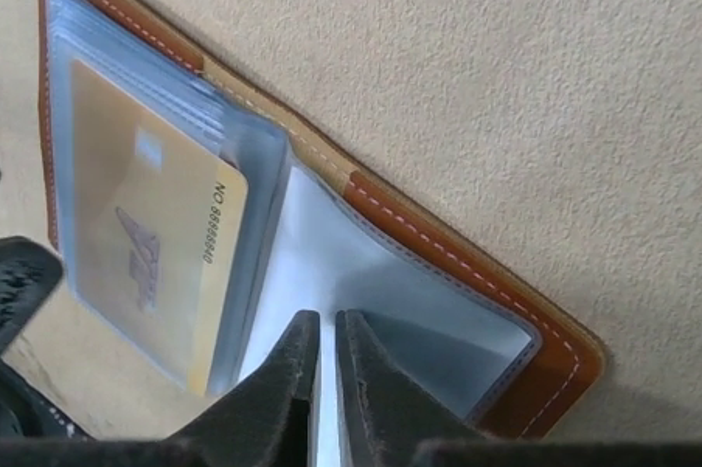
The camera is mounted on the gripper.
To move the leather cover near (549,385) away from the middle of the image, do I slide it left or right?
Right

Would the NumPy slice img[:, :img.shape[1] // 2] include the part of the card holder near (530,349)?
No

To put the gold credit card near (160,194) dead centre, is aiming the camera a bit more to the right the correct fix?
No

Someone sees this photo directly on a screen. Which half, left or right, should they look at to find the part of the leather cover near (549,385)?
Right

